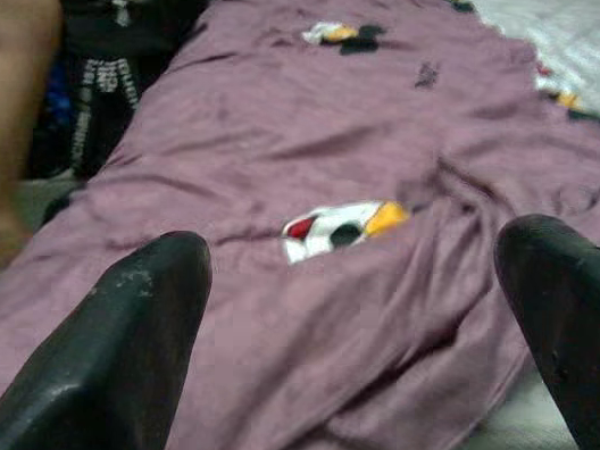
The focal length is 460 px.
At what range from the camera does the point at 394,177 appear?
35.1cm

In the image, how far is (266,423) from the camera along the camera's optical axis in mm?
192

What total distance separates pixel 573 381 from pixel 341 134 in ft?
1.173

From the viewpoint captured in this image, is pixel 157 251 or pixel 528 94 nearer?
pixel 157 251

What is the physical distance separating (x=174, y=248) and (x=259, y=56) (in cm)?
61.1

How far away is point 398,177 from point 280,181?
0.300 feet

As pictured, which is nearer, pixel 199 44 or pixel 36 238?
pixel 36 238

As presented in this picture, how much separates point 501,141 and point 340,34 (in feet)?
1.395

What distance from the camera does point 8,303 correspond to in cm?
29.6

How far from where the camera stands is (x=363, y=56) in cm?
61.7

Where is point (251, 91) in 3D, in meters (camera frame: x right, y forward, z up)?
(-0.056, 0.541, 0.156)

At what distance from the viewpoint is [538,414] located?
0.224 m

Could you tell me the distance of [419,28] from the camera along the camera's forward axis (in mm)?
694

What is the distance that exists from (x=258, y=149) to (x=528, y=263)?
13.33 inches

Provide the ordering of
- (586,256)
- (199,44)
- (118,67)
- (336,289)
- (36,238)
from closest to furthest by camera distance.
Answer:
1. (586,256)
2. (336,289)
3. (36,238)
4. (199,44)
5. (118,67)

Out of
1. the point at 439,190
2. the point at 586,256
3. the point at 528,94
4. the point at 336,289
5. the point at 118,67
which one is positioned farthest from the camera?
the point at 118,67

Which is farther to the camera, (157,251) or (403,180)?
(403,180)

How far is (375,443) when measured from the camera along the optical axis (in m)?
0.186

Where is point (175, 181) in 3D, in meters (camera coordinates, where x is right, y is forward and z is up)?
(-0.101, 0.381, 0.035)

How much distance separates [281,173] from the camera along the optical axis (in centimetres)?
37.2

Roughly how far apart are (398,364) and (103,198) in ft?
0.923

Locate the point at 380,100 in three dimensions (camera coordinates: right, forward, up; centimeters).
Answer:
(8.4, 48.4, 13.2)

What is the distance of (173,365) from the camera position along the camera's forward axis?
81 mm
